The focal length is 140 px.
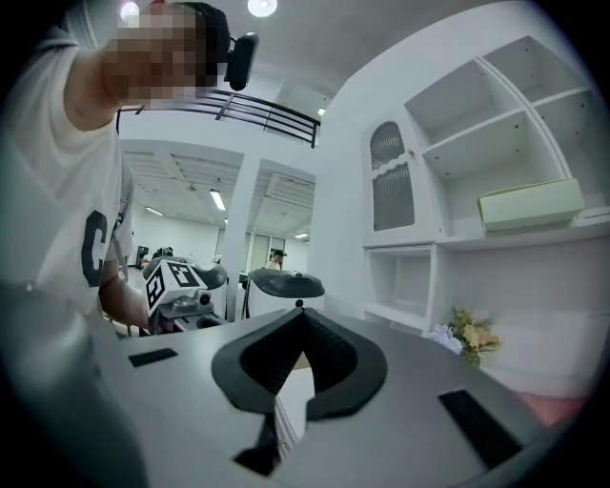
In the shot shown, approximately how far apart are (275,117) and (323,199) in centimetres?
176.2

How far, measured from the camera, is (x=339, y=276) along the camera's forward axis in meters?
1.112

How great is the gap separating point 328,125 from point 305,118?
25.66 inches

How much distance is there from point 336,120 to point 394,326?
7.318ft

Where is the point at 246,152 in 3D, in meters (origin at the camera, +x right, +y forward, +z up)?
(-0.720, 1.533, 1.054)

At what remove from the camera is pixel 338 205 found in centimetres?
128.6

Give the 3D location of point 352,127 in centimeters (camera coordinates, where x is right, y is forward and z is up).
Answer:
(47.7, 121.6, 114.6)

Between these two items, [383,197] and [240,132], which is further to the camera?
[240,132]

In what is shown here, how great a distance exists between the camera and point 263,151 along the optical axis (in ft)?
5.300

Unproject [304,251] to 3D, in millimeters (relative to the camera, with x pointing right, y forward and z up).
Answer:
(-33, 5029, -416)

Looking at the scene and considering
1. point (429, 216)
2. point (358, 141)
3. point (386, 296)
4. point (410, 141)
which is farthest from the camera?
point (358, 141)

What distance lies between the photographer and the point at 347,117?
1.320 metres

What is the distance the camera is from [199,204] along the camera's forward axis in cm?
352.7

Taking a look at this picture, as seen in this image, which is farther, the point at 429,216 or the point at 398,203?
the point at 398,203

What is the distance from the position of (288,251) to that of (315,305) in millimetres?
3992

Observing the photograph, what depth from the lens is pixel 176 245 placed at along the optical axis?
4365mm

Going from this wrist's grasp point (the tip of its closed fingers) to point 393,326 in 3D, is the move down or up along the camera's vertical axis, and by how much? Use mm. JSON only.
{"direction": "down", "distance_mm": 385}

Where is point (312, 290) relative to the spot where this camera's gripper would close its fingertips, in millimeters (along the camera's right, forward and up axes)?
(50, 797, -278)

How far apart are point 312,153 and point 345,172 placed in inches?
35.87

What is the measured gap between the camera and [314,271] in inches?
60.04

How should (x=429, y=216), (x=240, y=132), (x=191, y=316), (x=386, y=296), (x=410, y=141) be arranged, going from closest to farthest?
(x=191, y=316) < (x=429, y=216) < (x=410, y=141) < (x=386, y=296) < (x=240, y=132)

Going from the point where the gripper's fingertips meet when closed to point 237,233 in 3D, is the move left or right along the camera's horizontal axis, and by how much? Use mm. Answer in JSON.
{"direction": "left", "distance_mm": 712}

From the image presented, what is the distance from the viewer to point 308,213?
3511 millimetres

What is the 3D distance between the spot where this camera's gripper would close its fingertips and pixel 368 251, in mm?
546

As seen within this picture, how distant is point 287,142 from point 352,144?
97.8 centimetres

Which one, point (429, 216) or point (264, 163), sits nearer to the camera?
point (429, 216)

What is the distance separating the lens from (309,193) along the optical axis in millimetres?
2706
